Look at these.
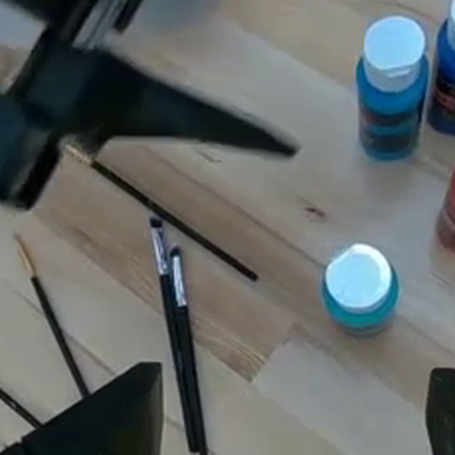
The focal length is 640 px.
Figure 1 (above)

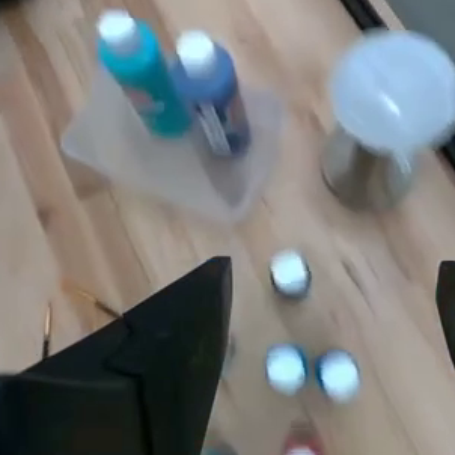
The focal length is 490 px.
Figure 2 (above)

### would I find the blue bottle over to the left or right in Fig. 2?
left

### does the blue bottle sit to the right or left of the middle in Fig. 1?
right

